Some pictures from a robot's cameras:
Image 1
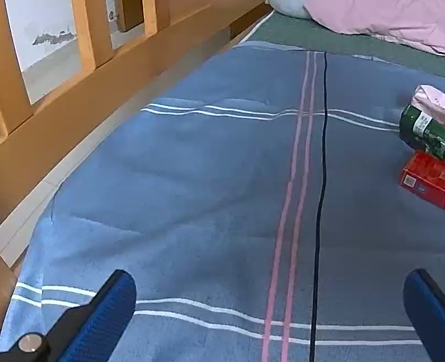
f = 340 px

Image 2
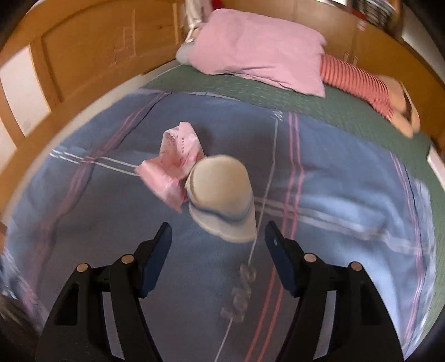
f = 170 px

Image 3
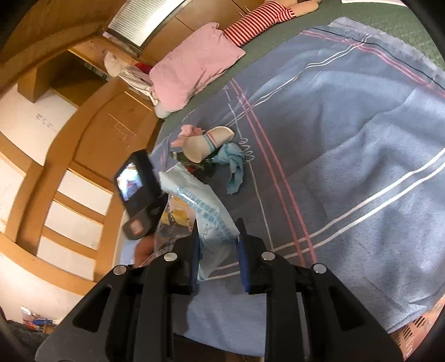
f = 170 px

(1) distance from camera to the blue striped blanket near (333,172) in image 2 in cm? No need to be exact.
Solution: I'd say 25 centimeters.
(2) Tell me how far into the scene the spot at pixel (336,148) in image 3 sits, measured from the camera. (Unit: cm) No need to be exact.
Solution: About 18 centimeters.
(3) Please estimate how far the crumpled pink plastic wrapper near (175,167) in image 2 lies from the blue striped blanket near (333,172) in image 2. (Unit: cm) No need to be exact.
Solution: They're about 25 centimeters apart.
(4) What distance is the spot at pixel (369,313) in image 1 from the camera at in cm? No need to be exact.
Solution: About 24 centimeters from the camera.
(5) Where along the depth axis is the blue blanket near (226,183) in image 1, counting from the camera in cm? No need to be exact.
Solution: I'd say 36 centimeters.
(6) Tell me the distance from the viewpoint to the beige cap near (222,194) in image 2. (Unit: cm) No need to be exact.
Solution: The camera is 14 centimeters from the beige cap near (222,194) in image 2.
